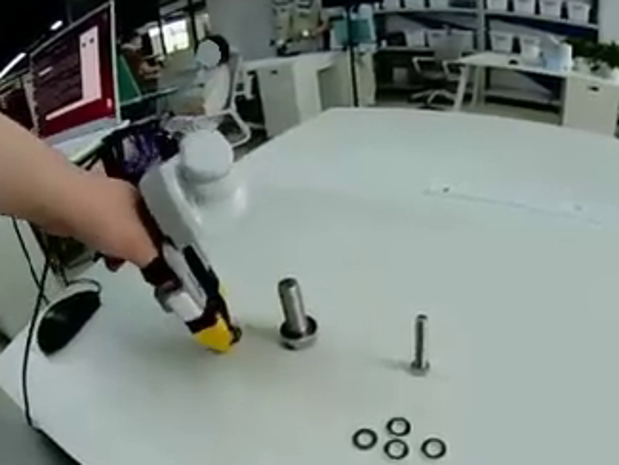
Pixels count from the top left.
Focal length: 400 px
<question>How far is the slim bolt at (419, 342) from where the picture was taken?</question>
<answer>around 12.0 inches</answer>
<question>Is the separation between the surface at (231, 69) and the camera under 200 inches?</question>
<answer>yes</answer>
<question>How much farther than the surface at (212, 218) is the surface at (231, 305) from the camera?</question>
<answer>around 5.8 inches</answer>
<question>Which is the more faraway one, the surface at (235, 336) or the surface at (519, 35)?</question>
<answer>the surface at (519, 35)</answer>
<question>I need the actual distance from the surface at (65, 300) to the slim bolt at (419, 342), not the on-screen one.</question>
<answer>around 18.4 inches</answer>
